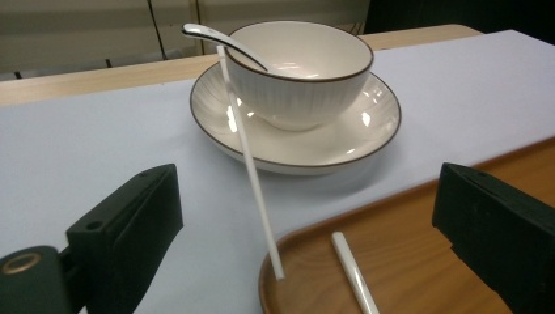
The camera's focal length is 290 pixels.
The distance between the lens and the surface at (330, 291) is 15.5 centimeters.
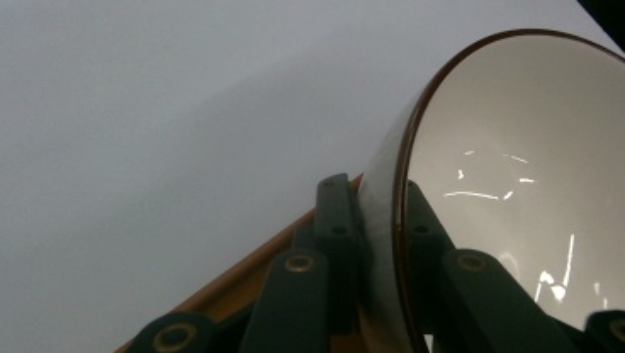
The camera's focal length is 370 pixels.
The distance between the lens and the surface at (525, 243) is 12.1 centimeters.
